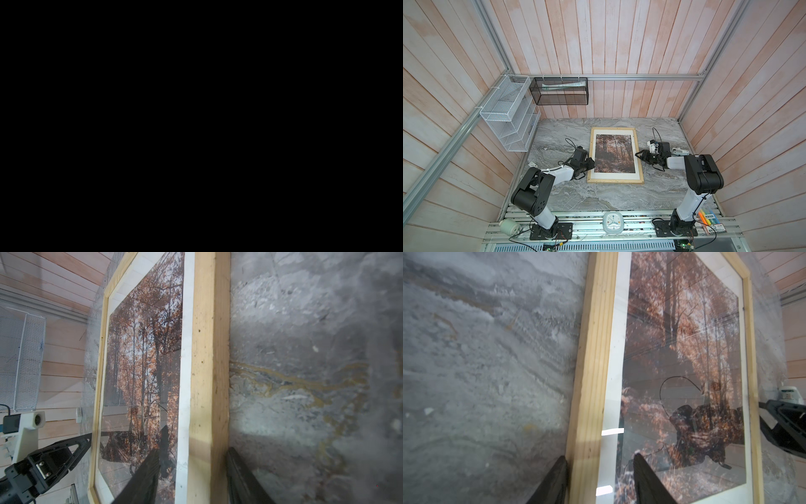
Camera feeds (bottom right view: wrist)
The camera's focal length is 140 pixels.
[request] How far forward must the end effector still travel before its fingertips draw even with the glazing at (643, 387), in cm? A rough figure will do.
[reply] 6 cm
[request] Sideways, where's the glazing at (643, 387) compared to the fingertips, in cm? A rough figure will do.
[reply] Right: 4 cm
